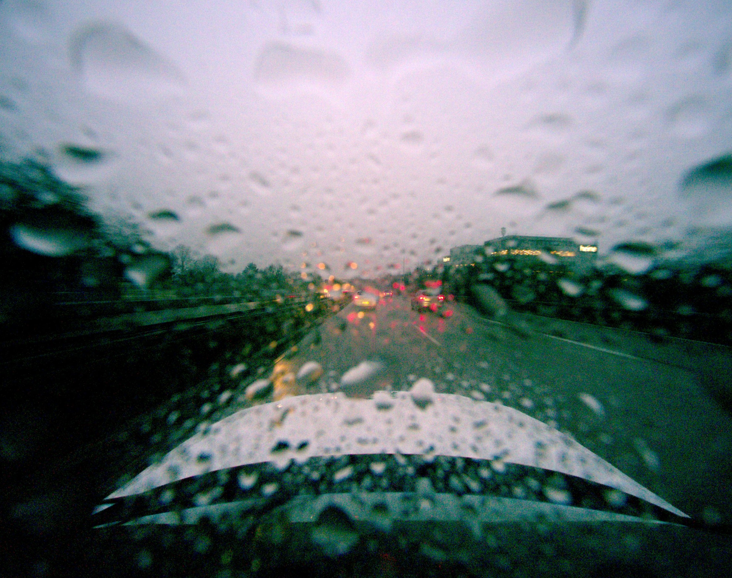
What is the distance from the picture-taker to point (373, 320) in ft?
65.0

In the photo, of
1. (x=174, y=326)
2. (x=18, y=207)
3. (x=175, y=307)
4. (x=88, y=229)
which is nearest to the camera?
(x=175, y=307)

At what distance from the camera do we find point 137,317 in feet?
14.2

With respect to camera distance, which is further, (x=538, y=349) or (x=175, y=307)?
(x=538, y=349)

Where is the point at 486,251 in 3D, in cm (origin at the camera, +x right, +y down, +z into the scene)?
(1209, -369, 2880)

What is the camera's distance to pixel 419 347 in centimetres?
715

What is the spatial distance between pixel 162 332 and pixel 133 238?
28117mm

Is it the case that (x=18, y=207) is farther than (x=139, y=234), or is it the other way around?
(x=139, y=234)

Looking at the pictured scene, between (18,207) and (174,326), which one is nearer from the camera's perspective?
(174,326)

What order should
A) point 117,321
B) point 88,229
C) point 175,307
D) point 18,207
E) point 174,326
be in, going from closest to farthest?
point 117,321
point 175,307
point 174,326
point 18,207
point 88,229

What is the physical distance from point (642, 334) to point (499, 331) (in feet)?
13.9

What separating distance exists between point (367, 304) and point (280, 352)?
13198 mm

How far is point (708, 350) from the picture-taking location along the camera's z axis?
6.49 metres

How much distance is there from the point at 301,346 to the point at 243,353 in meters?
1.58

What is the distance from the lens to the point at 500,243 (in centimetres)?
2854

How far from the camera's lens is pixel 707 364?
17.5 ft

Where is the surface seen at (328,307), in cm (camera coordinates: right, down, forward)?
(-354, 162, 2262)

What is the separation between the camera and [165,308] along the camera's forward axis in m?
4.84

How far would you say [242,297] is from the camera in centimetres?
774

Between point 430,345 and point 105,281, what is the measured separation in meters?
24.7

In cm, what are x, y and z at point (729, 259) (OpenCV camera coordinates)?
(1499, -116, 1146)

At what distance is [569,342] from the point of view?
7483 mm

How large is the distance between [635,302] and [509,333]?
360 inches
